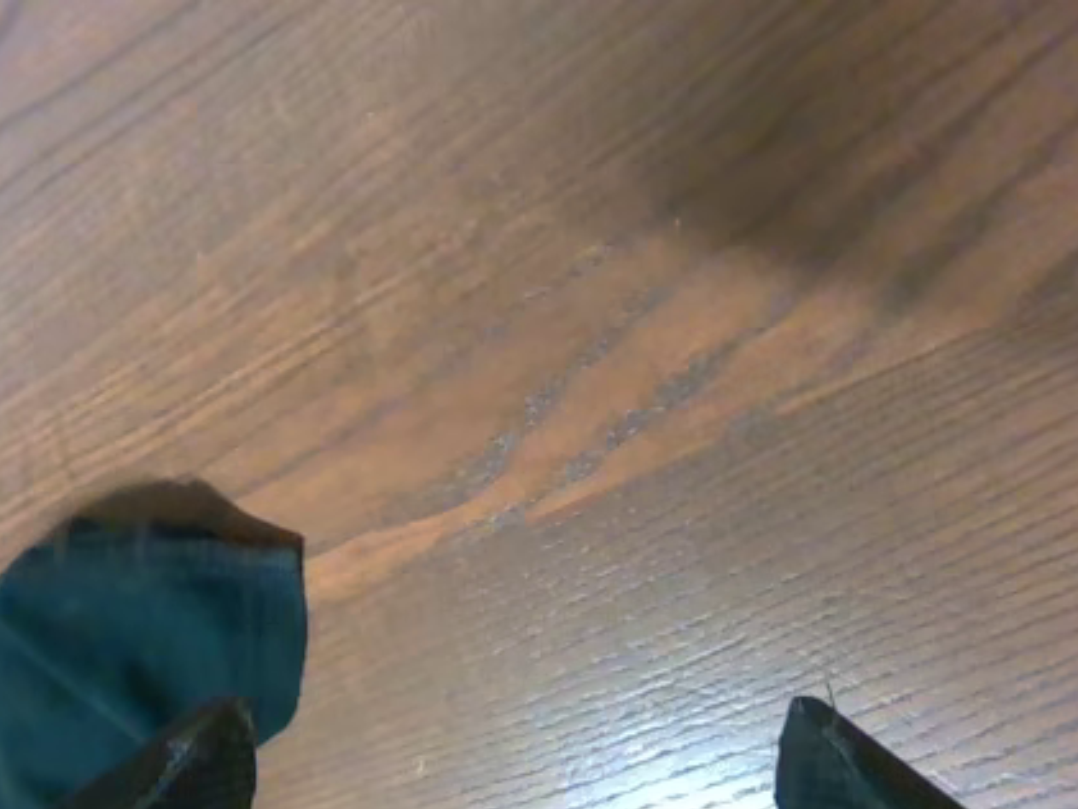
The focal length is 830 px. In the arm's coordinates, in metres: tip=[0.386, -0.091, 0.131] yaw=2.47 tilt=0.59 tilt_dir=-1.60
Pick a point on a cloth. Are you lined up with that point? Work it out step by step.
Cloth: at (142, 618)
Spot straight below the gripper: (714, 601)
Offset right in the picture ≈ -0.200 m
Offset up in the picture ≈ -0.017 m
Picture right, in the arm's axes = (cos(yaw), sin(yaw)) = (cos(2.47), sin(2.47)) = (-0.783, 0.622)
Picture up, in the arm's axes = (-sin(yaw), cos(yaw)) = (-0.622, -0.783)
Move = offset right × picture right + offset up × picture up = -0.200 × (-0.783, 0.622) + (-0.017) × (-0.622, -0.783) = (0.167, -0.111) m
New position = tip + move = (0.386, -0.091) + (0.167, -0.111) = (0.553, -0.202) m
Length of the move = √(0.167² + (-0.111)²) = 0.201 m
Lined up (within 0.02 m)? 0.201 ≥ 0.02, so no
